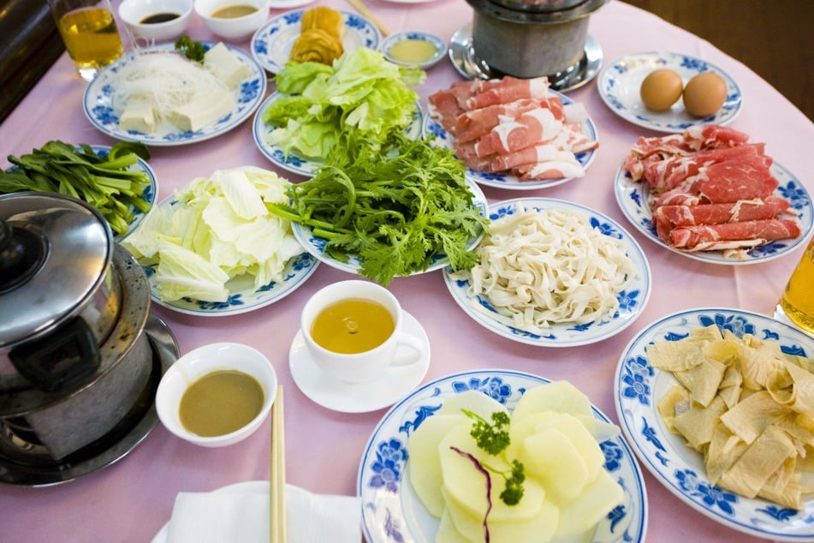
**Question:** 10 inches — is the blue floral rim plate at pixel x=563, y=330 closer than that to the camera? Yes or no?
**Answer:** No.

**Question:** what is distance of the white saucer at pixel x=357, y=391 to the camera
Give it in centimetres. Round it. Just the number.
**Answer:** 78

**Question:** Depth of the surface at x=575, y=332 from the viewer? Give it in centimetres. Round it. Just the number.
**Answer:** 83

